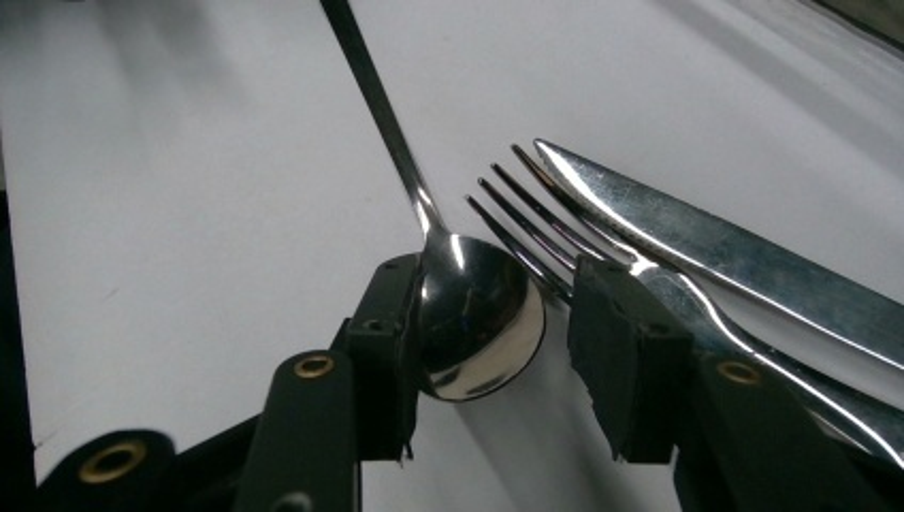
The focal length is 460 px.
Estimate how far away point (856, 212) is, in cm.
11.2
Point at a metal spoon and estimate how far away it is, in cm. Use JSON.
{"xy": [480, 314], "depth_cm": 9.4}
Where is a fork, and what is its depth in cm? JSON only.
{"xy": [856, 417], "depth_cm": 9.2}
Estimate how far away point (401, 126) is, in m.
0.154
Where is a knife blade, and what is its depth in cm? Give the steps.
Position in the image: (706, 246)
Edge pixels: (709, 277), (734, 224)
Span in the image = sqrt((734 - 709)^2 + (277 - 224)^2) = 59 px
Actual span: about 1.5 cm
Depth = focal length * actual span / span in the image = 460 * 1.5 / 59 = 11.7 cm
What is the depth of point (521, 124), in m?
0.144
